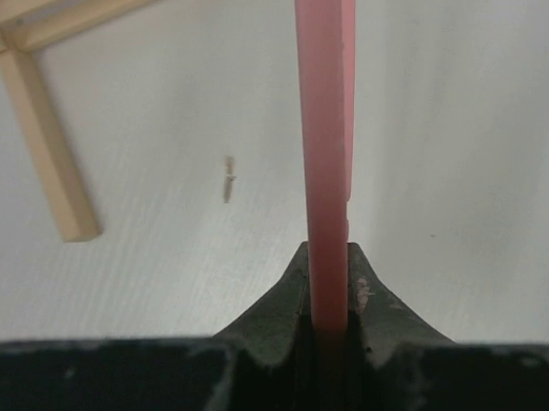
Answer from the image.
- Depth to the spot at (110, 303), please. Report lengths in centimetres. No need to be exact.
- 31 centimetres
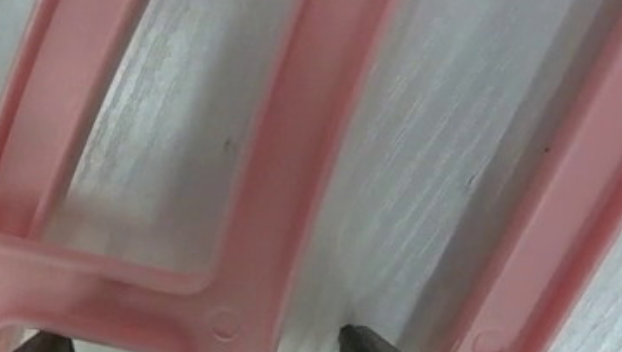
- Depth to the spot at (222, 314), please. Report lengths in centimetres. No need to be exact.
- 14 centimetres
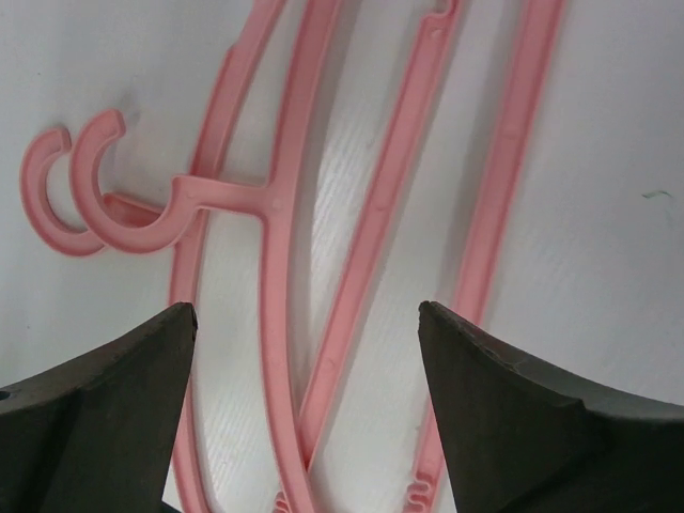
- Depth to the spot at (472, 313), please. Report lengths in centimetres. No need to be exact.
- 23 centimetres
